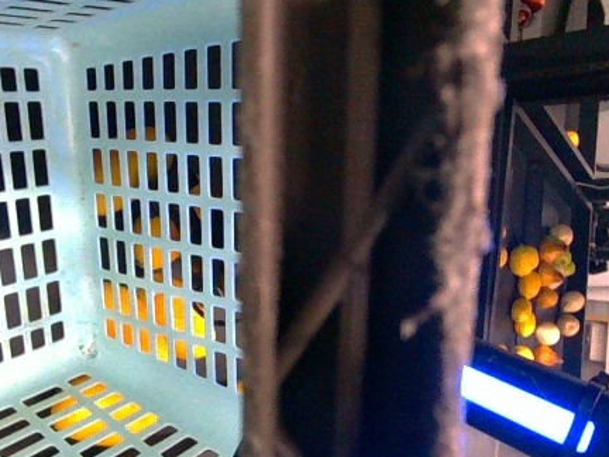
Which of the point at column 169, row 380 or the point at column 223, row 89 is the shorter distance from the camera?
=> the point at column 223, row 89
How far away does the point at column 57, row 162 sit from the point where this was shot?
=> approximately 32.5 cm
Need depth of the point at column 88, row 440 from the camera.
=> approximately 29.3 cm
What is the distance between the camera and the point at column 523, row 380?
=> approximately 31.2 cm
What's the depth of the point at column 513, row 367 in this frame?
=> approximately 31.8 cm
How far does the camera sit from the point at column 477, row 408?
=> approximately 32.4 cm
